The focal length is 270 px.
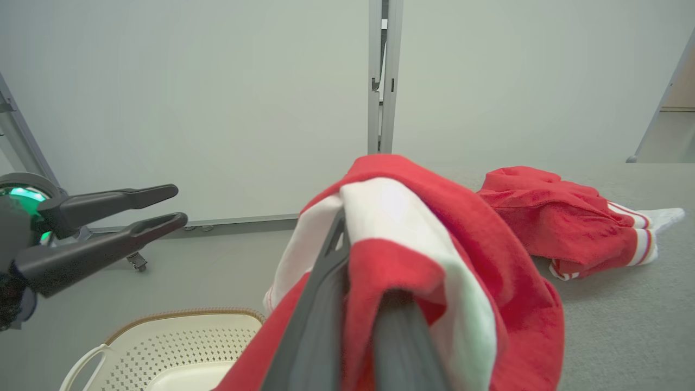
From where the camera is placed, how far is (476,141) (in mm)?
844

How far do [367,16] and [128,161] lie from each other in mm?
789

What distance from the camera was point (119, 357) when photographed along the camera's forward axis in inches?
18.22

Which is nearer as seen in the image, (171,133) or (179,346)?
(179,346)

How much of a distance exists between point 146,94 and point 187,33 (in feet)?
0.64

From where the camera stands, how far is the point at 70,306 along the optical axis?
2.290 feet

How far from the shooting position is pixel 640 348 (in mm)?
211

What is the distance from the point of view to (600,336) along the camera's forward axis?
0.734 ft

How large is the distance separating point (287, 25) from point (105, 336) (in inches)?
34.78

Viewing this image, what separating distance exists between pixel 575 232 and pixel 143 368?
0.72 meters

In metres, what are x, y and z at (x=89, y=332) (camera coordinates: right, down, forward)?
(-0.639, 0.341, 0.631)

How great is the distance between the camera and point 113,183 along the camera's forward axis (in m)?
0.80

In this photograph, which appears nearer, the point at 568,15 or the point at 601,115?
the point at 568,15

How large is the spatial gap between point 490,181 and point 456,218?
27.6cm

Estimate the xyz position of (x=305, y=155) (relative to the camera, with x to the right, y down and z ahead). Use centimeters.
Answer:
(-12.6, -12.2, 82.2)

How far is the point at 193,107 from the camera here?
2.379ft

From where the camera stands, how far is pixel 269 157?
81.4 cm

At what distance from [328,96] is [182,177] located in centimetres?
51.1

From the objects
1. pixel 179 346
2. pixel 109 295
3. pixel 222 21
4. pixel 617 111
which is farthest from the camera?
pixel 617 111

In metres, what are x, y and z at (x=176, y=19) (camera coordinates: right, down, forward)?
(-0.413, -0.424, 0.625)

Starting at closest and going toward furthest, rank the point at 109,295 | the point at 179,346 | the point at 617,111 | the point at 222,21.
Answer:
the point at 179,346
the point at 222,21
the point at 109,295
the point at 617,111

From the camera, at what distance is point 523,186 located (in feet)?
0.97

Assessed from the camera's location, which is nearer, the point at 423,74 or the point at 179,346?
the point at 179,346
